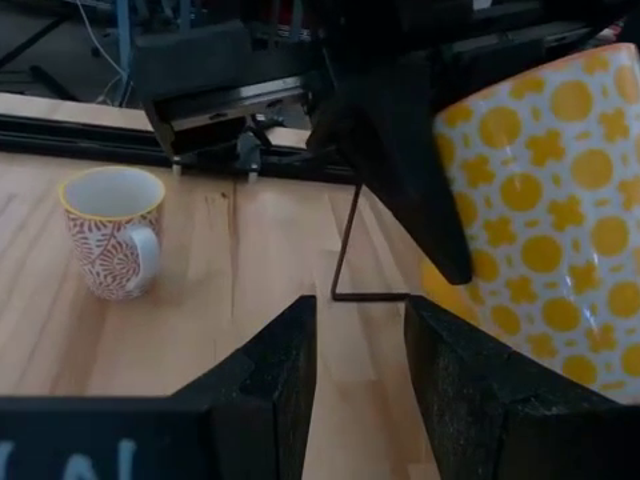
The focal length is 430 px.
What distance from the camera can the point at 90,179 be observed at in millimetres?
394

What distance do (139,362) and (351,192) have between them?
1.347 feet

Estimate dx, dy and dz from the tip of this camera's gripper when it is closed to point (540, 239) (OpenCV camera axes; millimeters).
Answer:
(59, -20, 29)

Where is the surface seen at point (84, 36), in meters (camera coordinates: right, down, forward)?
(-2.013, -1.740, 3.719)

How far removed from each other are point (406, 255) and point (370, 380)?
0.215m

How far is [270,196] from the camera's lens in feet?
2.042

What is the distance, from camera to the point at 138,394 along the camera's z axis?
0.349 m

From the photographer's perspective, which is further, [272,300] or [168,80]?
[272,300]

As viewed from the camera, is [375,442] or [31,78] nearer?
[375,442]

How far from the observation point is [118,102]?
2883mm

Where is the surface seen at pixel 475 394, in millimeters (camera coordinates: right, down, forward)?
(25, 24, 67)

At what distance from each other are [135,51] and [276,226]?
0.458 meters

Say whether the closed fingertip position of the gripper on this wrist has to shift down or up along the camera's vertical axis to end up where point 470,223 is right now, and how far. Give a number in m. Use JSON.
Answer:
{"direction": "up", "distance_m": 0.026}

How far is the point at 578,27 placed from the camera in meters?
0.167

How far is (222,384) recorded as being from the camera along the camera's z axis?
0.205ft

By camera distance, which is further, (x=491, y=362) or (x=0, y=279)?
(x=0, y=279)

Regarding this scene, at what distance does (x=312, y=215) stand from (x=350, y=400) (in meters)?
0.287

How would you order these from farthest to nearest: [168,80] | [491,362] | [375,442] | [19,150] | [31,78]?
[31,78] > [19,150] > [375,442] > [168,80] > [491,362]

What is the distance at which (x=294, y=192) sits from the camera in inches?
25.40

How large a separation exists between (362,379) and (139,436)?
0.391m

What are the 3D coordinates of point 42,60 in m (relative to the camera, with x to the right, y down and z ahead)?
(-2.030, -1.310, 3.177)

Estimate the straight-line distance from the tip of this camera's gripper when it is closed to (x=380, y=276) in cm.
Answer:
42.5

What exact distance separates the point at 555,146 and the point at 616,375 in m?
0.081

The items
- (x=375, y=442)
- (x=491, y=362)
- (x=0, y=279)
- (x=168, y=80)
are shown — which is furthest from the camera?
(x=0, y=279)

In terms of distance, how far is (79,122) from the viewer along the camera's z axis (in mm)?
658

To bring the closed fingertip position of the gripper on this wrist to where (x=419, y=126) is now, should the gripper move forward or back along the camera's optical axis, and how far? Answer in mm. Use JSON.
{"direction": "forward", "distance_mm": 33}

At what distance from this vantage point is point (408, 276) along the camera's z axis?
0.540 meters
